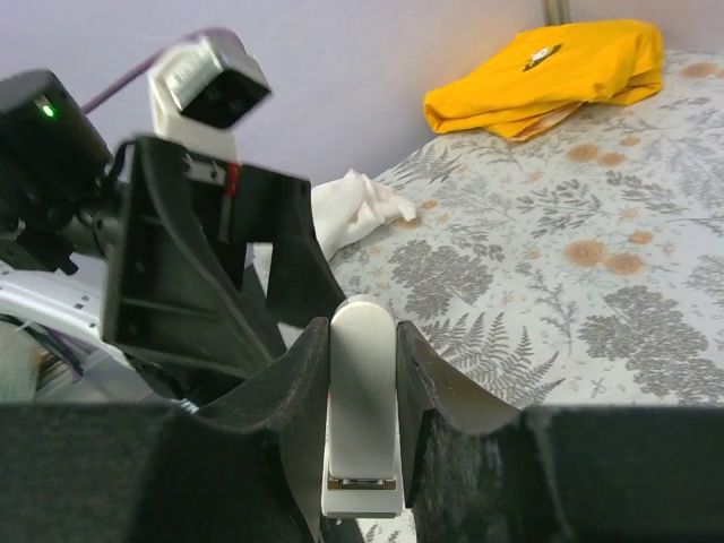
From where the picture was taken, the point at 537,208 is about 54.1 cm away.
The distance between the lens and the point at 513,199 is 57.2 cm.
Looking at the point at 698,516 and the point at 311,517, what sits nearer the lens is the point at 698,516.
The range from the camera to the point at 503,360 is 42.3 cm.
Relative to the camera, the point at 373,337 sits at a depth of 14.0 cm.
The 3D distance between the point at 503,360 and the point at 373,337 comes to 31.7 cm.
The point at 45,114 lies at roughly 21.9 cm from the camera.
